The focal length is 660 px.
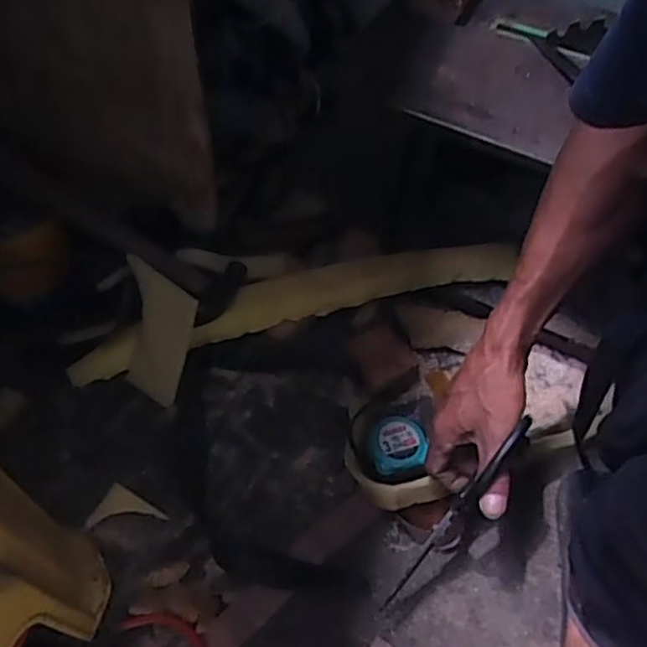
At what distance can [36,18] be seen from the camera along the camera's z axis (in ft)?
1.94

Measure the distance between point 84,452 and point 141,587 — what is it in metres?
0.14

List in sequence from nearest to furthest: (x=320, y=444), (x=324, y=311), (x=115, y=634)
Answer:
(x=115, y=634)
(x=320, y=444)
(x=324, y=311)

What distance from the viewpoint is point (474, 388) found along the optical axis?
520 millimetres

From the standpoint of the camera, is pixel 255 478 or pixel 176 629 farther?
pixel 255 478

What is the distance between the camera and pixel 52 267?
67.0cm

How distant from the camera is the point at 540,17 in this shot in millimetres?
729

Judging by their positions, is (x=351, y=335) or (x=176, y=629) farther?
(x=351, y=335)

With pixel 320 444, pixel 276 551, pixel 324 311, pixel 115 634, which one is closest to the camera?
pixel 115 634

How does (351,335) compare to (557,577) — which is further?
(351,335)

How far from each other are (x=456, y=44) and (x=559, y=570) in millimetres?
523

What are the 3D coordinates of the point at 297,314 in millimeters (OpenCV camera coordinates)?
(-29, -10, 720)

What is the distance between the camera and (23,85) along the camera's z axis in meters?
0.64

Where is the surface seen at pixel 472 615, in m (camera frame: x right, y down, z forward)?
(0.128, 0.251, 0.567)

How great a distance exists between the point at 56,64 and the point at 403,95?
0.33m

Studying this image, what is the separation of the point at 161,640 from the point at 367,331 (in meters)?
0.36

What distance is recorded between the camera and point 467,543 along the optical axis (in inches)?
23.83

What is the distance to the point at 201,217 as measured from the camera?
2.370ft

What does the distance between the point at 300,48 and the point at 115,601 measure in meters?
0.55

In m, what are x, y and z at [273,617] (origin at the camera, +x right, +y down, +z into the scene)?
(-0.042, 0.245, 0.551)

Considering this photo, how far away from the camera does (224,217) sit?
72.9cm

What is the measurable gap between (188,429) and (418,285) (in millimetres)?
303

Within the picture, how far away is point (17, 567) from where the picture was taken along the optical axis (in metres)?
0.43
